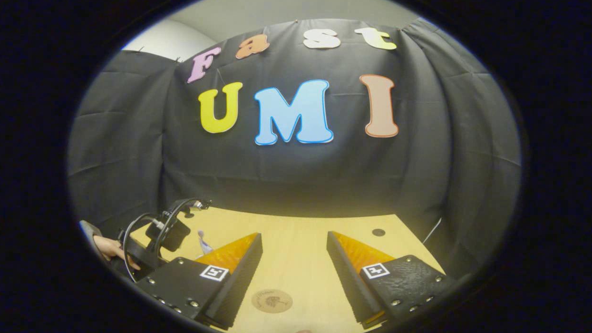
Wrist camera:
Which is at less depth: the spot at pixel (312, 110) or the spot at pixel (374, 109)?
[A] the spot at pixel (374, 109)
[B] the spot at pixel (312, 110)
[A] the spot at pixel (374, 109)
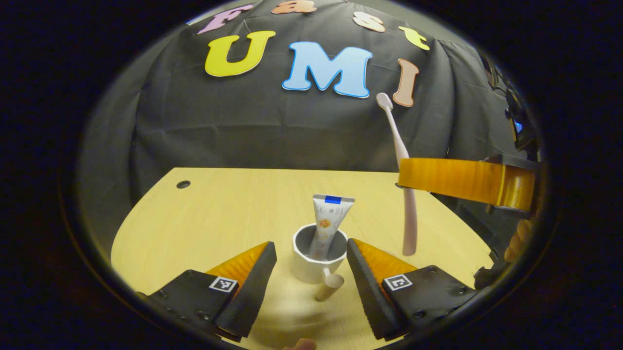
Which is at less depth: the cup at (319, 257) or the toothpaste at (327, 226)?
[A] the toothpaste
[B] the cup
[A] the toothpaste
